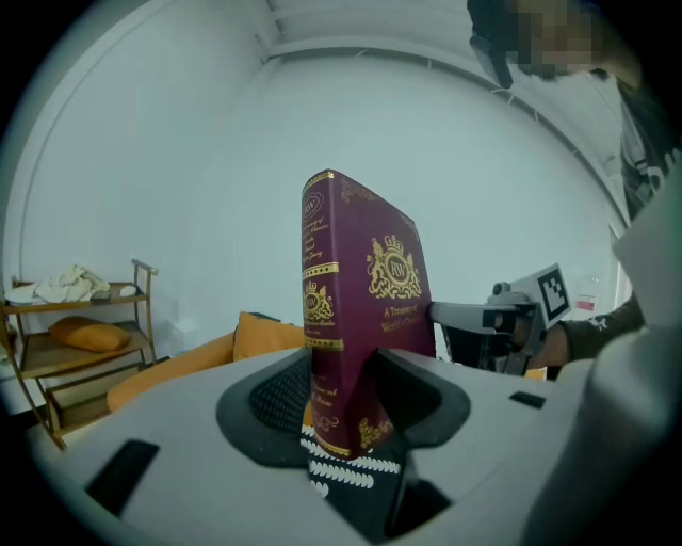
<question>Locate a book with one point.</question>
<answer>column 357, row 320</answer>
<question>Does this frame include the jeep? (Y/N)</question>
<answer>N</answer>
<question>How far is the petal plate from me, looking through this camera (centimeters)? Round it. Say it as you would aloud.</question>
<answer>no petal plate visible</answer>
